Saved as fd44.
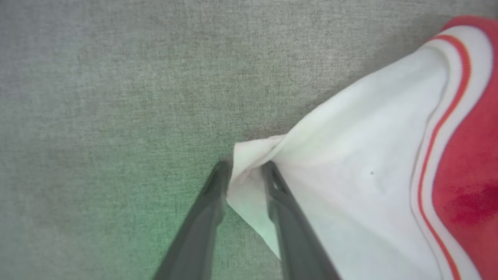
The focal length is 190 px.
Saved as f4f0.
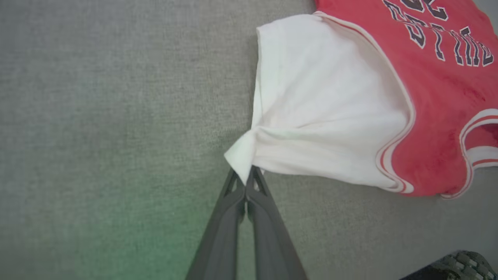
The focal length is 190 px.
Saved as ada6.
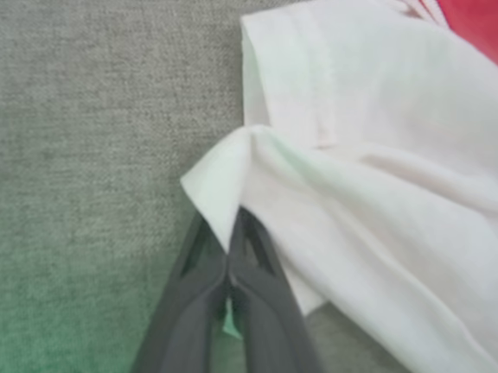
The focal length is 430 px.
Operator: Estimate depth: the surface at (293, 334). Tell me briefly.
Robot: Somewhere near 7 cm.
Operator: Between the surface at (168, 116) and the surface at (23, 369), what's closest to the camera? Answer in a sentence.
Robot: The surface at (23, 369) is closest.
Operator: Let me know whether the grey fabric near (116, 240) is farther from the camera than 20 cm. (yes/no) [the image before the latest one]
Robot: No
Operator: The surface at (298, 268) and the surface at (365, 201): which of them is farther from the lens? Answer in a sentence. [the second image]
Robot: The surface at (365, 201) is more distant.
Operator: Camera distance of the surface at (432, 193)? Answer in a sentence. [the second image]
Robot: It's 14 cm away.
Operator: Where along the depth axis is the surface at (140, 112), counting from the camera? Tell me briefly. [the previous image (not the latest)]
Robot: Around 11 cm.
